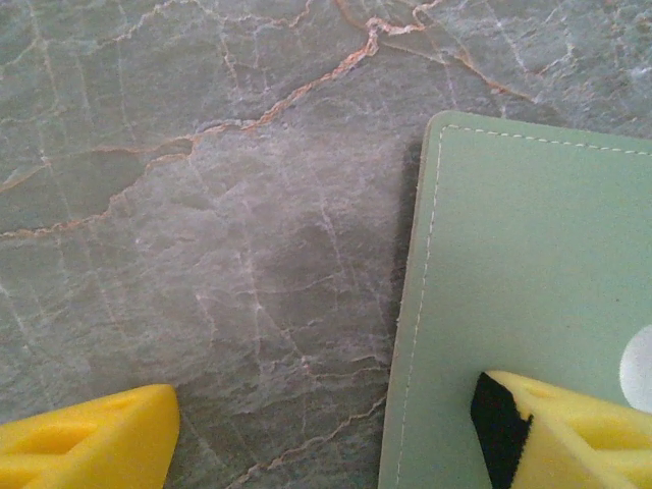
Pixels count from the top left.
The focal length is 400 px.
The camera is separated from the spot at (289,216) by 99 mm.
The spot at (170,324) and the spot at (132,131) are 49 mm apart.
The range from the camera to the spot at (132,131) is 100 mm.
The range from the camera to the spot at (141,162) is 100 mm.
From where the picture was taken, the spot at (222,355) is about 98 mm away.
